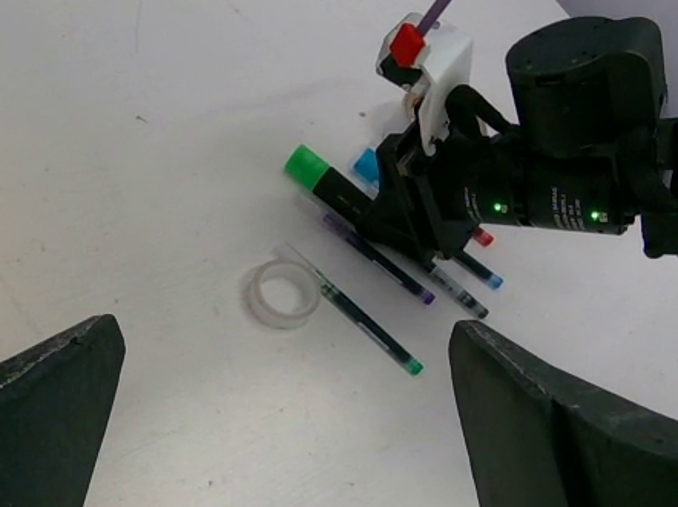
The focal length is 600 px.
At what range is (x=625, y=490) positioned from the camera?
70 millimetres

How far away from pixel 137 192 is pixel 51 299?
0.348 feet

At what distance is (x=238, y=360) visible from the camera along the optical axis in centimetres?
41.6

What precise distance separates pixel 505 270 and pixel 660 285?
0.581 feet

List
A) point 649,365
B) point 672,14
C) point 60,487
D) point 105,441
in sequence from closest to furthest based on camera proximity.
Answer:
point 60,487
point 105,441
point 649,365
point 672,14

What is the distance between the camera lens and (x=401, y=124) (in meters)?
0.549

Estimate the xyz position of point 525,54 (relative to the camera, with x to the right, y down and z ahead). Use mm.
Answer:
(97, -104, 320)

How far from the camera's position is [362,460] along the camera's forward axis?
41.3 cm

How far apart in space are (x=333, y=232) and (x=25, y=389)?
1.326ft

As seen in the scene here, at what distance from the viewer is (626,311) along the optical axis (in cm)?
56.8

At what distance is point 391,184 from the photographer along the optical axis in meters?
0.416

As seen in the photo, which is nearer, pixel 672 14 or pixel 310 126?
pixel 310 126

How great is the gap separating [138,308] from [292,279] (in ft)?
0.382

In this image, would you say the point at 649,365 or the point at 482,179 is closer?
the point at 482,179

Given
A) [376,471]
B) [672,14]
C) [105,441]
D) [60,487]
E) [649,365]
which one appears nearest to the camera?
[60,487]

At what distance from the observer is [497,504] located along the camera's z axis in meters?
0.115

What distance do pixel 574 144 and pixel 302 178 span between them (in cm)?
23.5

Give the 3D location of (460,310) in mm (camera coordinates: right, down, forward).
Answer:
(100, 47, 504)

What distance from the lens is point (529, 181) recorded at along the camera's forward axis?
36.2 centimetres

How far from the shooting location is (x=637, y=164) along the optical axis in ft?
1.055

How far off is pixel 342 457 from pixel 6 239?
0.274 m

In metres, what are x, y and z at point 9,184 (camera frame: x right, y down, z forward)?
(-0.237, -0.050, 0.419)

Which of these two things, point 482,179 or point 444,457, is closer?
point 482,179
